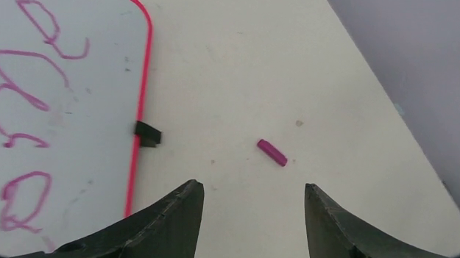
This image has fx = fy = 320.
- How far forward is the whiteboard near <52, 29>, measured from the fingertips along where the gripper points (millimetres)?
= 143
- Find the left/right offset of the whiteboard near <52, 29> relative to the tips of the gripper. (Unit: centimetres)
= 15.8 to the left
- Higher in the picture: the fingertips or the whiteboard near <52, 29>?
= the whiteboard near <52, 29>
